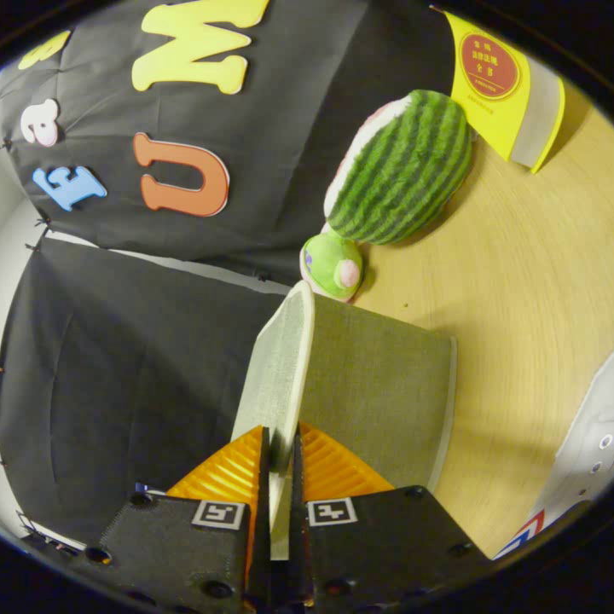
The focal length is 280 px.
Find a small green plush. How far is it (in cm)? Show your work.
Position in the image: (333, 266)
Endpoints: (300, 251), (362, 281)
Apparent size = sqrt((362 - 300)**2 + (281 - 251)**2) = 69 px
Actual size ~ 12.4 cm
Distance = focal length * actual size / apparent size = 280 * 12.4 / 69 = 50.3 cm
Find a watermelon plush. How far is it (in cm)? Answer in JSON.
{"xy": [408, 167], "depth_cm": 23.1}
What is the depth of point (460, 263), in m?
0.25
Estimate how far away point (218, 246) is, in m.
0.87
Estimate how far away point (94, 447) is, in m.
0.81
